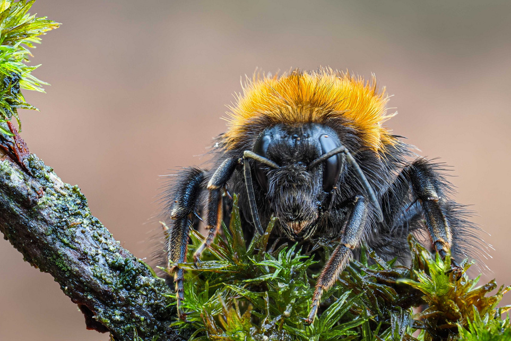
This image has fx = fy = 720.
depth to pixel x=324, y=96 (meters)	0.043
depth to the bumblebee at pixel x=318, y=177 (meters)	0.040
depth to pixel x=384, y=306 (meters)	0.038
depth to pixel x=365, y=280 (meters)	0.038
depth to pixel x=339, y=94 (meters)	0.043
